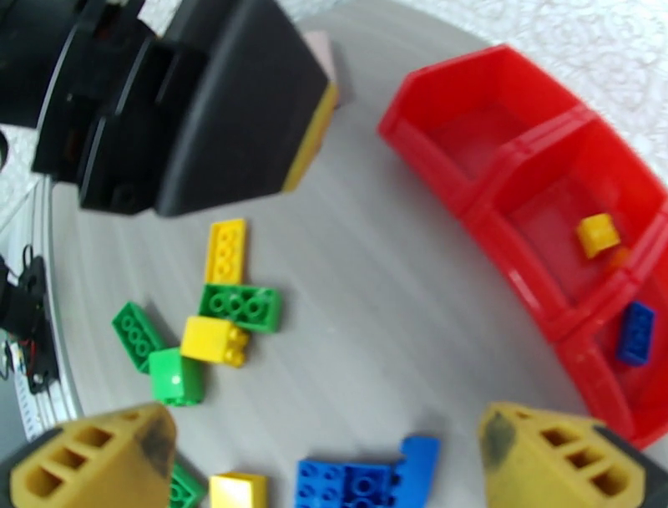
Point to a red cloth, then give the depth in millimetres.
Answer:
This image doesn't seem to have a red cloth in it.
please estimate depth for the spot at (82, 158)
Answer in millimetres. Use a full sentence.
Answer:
The depth at the spot at (82, 158) is 71 millimeters.
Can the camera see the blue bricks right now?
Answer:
Yes
